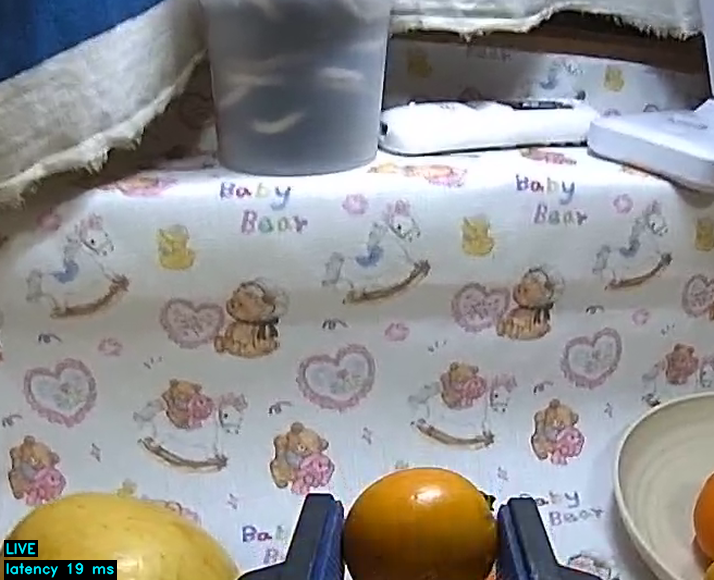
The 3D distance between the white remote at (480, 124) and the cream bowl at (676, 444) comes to 0.200 m.
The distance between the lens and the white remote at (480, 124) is 0.336 m.
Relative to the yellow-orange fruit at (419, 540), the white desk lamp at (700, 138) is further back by 0.212 m.
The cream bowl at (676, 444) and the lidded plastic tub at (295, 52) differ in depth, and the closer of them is the lidded plastic tub.
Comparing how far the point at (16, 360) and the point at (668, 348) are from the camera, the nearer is the point at (16, 360).
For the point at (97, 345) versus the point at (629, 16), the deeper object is the point at (629, 16).
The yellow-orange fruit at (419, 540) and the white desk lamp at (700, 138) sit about 0.300 m from each other.
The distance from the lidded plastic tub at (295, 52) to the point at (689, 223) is 0.214 m.
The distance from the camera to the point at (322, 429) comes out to 0.313 m.
